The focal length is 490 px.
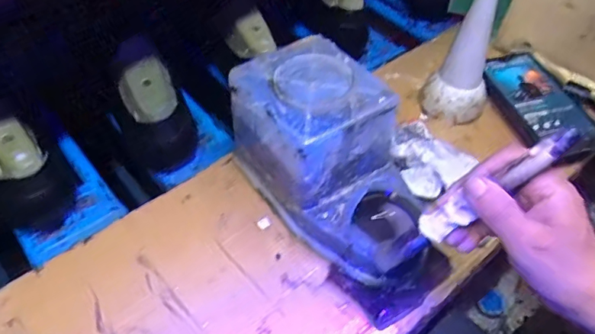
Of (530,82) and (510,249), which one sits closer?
(510,249)

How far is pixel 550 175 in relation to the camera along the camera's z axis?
30.2 centimetres

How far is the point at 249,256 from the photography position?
417 mm

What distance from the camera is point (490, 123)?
52.4cm

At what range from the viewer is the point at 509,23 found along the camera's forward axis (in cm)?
60.6

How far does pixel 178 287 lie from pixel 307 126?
17.0 centimetres

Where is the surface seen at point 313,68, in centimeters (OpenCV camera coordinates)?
(1.3, -8.2, 40.3)

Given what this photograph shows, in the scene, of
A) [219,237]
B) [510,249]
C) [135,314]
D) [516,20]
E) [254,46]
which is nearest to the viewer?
[510,249]

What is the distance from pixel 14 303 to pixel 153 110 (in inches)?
7.81

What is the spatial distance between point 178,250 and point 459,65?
33.2 centimetres

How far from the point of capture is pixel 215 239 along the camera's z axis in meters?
0.427

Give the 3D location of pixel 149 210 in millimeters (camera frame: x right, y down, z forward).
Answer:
(-135, 40, 444)

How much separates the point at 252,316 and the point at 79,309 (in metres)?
0.137

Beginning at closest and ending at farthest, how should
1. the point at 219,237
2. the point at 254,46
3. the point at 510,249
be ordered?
the point at 510,249
the point at 219,237
the point at 254,46

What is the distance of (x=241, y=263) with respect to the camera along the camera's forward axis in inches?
16.24

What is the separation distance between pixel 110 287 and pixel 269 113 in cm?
19.3

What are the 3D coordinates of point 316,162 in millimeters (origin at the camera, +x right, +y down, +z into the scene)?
(14, -3, 368)

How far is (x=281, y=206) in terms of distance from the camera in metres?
0.431

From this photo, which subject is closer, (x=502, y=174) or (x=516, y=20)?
(x=502, y=174)

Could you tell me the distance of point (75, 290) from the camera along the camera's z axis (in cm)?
39.5

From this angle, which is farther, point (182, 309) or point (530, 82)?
point (530, 82)

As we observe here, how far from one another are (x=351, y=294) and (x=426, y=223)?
10.2cm

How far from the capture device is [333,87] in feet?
1.260
